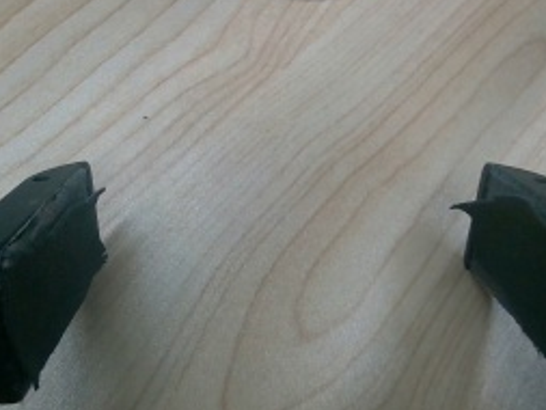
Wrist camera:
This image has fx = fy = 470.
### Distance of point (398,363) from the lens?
0.095 metres

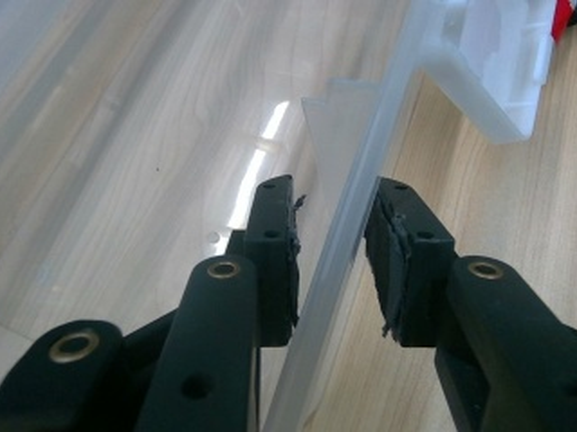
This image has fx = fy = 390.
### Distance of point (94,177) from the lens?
0.213 metres

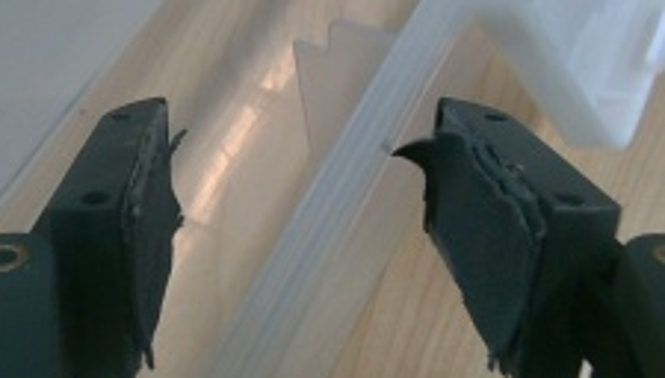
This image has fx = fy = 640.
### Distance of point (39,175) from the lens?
0.204 metres

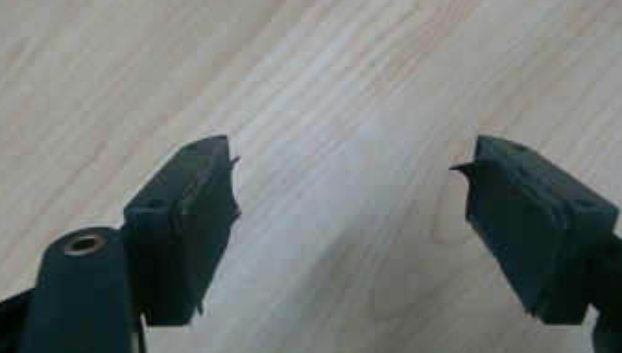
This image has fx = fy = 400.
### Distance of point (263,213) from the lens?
0.143 metres

